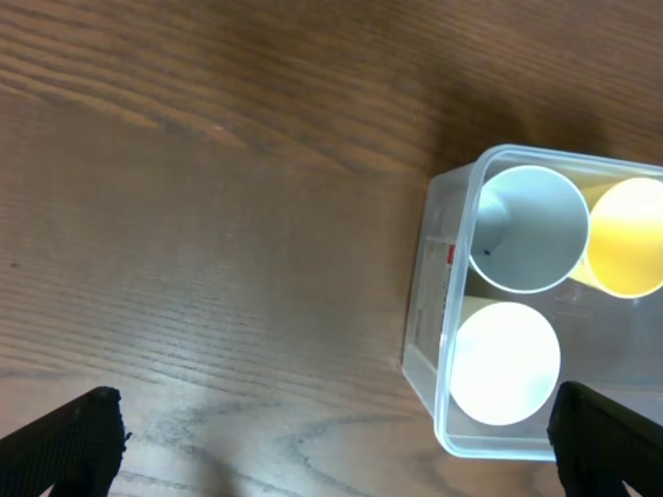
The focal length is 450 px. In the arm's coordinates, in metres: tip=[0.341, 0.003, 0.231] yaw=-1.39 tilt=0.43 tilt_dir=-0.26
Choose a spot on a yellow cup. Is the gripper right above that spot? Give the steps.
Yellow cup: at (630, 262)
Spot straight below the gripper: (263, 270)
Error right in the image ≈ 0.244 m
Error up in the image ≈ 0.012 m
Image right, in the arm's axes = (cos(yaw), sin(yaw)) = (cos(-1.39), sin(-1.39)) = (0.180, -0.984)
Image up, in the arm's axes = (-sin(yaw), cos(yaw)) = (0.984, 0.180)
Move = error right × image right + error up × image up = 0.244 × (0.180, -0.984) + 0.012 × (0.984, 0.180) = (0.056, -0.238) m
Target = tip + move = (0.341, 0.003) + (0.056, -0.238) = (0.397, -0.235) m
Distance to move = √(0.056² + (-0.238)²) = 0.244 m
Lined up (within 0.02 m)? 0.244 ≥ 0.02, so no
